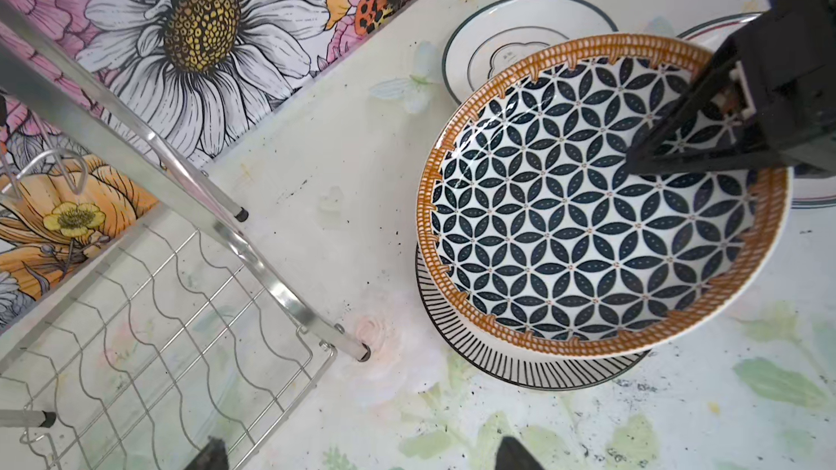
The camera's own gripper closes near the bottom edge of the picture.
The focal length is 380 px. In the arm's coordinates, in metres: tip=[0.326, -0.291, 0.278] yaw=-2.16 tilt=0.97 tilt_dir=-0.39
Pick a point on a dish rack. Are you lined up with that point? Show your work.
Dish rack: at (176, 349)
Going straight down, the gripper lands at: (444, 460)
Gap right in the picture: about -0.289 m
Gap up in the picture: about 0.106 m
Picture right, in the arm's axes = (cos(yaw), sin(yaw)) = (cos(-2.16), sin(-2.16)) = (-0.556, -0.831)
Picture up, in the arm's axes = (-sin(yaw), cos(yaw)) = (0.831, -0.556)
Move = gap right * picture right + gap up * picture up = -0.289 * (-0.556, -0.831) + 0.106 * (0.831, -0.556) = (0.249, 0.181) m
Target = tip + move = (0.326, -0.291) + (0.249, 0.181) = (0.575, -0.110) m
Length of the move = sqrt(0.249^2 + 0.181^2) = 0.308 m
Lined up (within 0.02 m)? 0.308 >= 0.02, so no
